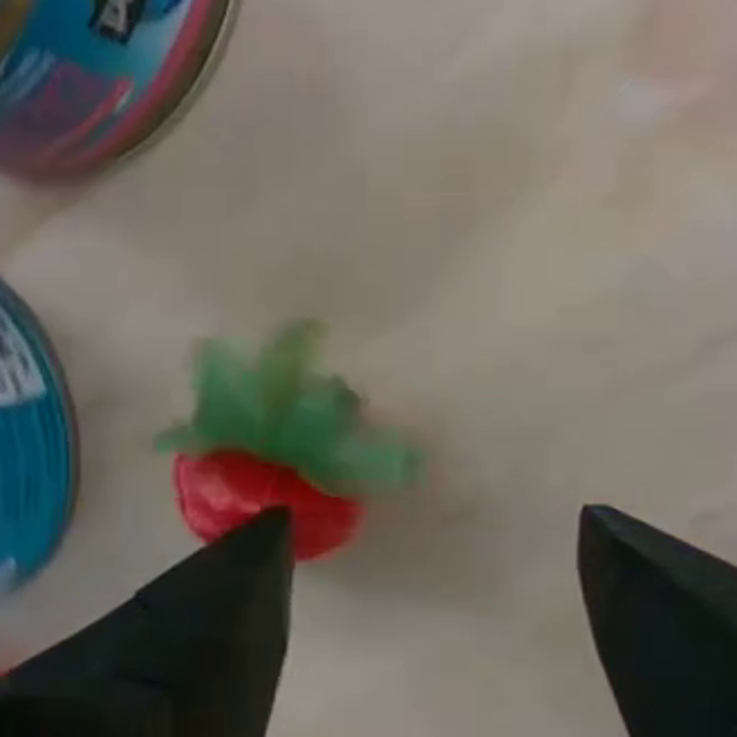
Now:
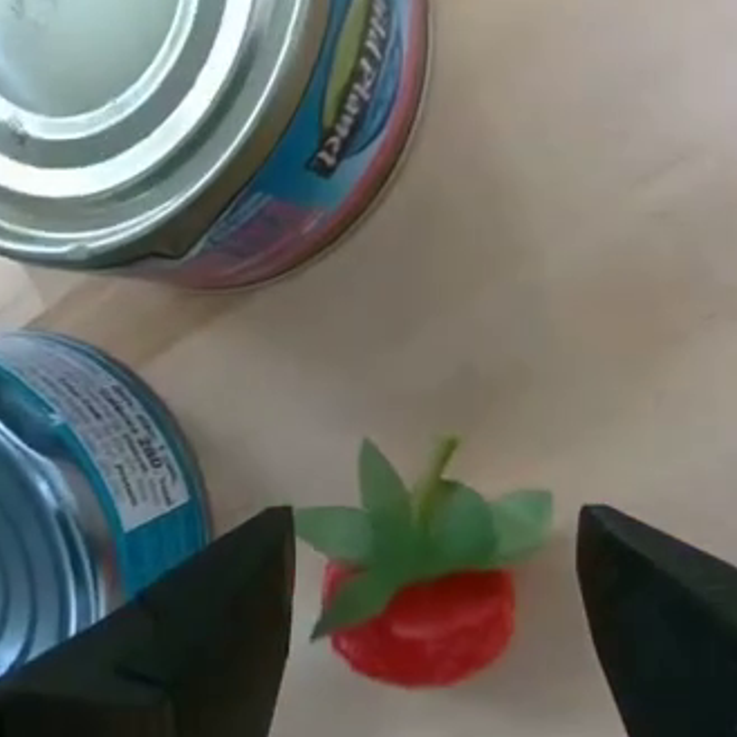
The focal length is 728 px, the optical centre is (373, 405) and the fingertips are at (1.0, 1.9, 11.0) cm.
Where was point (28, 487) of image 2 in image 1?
out of view
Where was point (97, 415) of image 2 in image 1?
out of view
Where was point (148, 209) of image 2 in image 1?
out of view
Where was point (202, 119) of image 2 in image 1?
out of view
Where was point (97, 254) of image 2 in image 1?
out of view
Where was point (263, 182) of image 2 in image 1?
[35, 38]
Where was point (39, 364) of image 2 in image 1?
out of view
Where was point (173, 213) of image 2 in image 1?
out of view
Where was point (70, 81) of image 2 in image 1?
out of view
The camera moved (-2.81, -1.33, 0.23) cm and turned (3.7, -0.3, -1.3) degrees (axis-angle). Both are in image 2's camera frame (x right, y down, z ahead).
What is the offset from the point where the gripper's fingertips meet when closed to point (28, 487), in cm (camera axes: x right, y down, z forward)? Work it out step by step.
In image 1: out of view, so can't triangulate
Depth ≈ 12.1 cm
Right of the camera = (x - centre x) × depth / focal length = (28 - 373) × 12.1 / 728 = -5.7 cm
Down from the camera = (y - centre y) × depth / focal length = (487 - 405) × 12.1 / 728 = 1.4 cm
Offset = (right, down, depth) - fingertips = (-5.7, 1.4, 12.1) - (1.0, 1.9, 11.0) = (-6.7, -0.5, 1.1) cm
Would the fingertips close on that exact spot? no
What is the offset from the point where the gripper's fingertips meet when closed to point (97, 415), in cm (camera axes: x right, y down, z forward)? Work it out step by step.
In image 1: out of view, so can't triangulate
Depth ≈ 13.1 cm
Right of the camera = (x - centre x) × depth / focal length = (97 - 373) × 13.1 / 728 = -5.0 cm
Down from the camera = (y - centre y) × depth / focal length = (415 - 405) × 13.1 / 728 = 0.2 cm
Offset = (right, down, depth) - fingertips = (-5.0, 0.2, 13.1) - (1.0, 1.9, 11.0) = (-6.0, -1.7, 2.1) cm
Would the fingertips close on that exact spot? no
